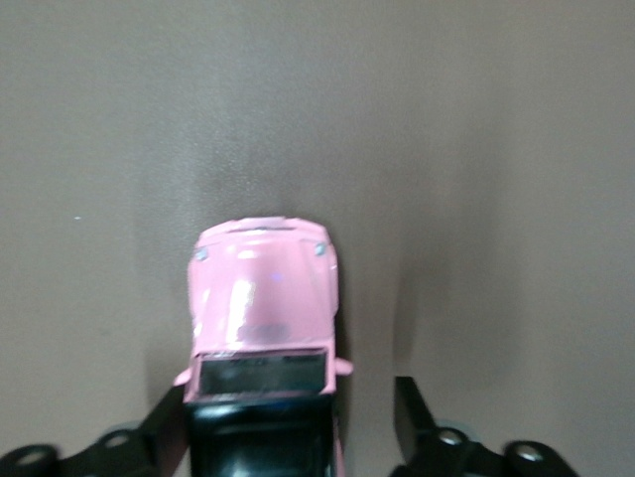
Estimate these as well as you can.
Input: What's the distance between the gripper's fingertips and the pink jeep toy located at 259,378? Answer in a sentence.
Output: The straight-line distance between the gripper tips and the pink jeep toy located at 259,378 is 4.5 cm.
